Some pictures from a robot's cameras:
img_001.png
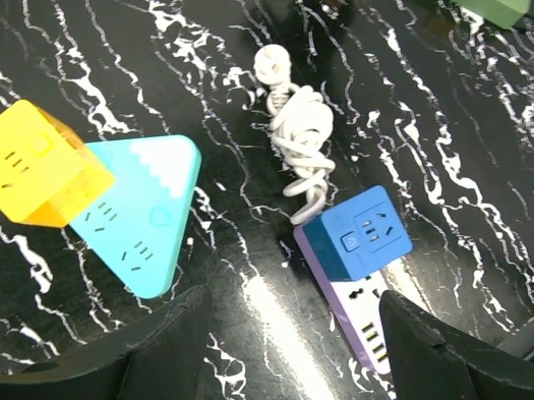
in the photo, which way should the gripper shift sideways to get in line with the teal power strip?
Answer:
left
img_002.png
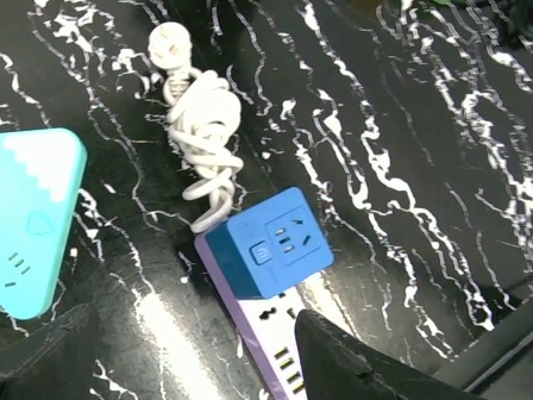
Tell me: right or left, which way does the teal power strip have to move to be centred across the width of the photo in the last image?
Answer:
right
